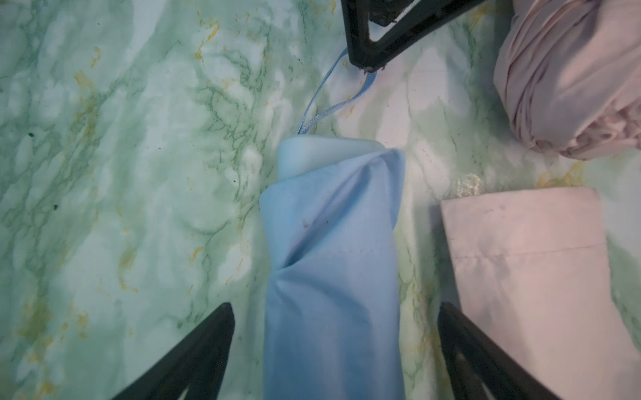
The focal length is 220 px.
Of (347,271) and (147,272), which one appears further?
(147,272)

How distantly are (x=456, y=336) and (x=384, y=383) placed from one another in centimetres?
3.1

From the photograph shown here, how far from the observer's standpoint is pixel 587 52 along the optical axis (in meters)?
0.08

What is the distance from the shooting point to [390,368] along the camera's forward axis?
0.08m

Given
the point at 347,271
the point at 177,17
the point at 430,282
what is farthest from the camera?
the point at 177,17

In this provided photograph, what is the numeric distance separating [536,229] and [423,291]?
58 millimetres

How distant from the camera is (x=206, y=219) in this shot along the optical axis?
13.1 centimetres

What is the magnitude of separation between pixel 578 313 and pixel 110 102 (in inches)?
10.47

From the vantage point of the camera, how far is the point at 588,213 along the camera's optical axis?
9.9 cm

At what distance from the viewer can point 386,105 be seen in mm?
135

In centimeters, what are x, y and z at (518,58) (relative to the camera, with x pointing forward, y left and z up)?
(10.9, -9.1, 5.9)

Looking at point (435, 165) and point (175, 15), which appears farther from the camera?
point (175, 15)

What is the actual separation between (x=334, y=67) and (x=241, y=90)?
0.06m

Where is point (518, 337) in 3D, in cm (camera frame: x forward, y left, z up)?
(8.9, -7.4, -5.6)

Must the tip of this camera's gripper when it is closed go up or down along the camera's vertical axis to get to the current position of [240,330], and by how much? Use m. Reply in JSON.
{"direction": "down", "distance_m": 0.023}

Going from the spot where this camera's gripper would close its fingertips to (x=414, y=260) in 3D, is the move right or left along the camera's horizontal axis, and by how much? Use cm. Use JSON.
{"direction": "right", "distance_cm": 4.5}

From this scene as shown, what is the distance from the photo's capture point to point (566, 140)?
9.7 cm

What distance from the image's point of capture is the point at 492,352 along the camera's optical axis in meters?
0.07

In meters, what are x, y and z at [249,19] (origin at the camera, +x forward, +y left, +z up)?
(0.147, 0.054, 0.104)

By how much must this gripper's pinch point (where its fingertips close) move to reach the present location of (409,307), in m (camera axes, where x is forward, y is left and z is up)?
(0.025, -0.042, -0.009)

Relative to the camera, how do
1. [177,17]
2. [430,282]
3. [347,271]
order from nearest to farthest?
[347,271] → [430,282] → [177,17]

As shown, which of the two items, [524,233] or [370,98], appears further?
[370,98]

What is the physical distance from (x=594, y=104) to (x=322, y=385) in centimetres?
13.9

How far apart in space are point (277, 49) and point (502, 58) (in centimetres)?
12.7

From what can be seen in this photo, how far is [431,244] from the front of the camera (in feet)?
0.41

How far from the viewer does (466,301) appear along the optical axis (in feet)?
0.32

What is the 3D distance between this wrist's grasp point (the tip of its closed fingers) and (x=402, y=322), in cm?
4.7
